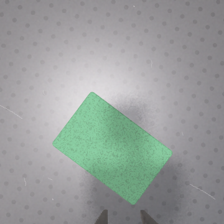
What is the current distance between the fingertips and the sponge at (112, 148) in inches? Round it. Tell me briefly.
The gap between the jaw tips and the sponge at (112, 148) is about 4 in.
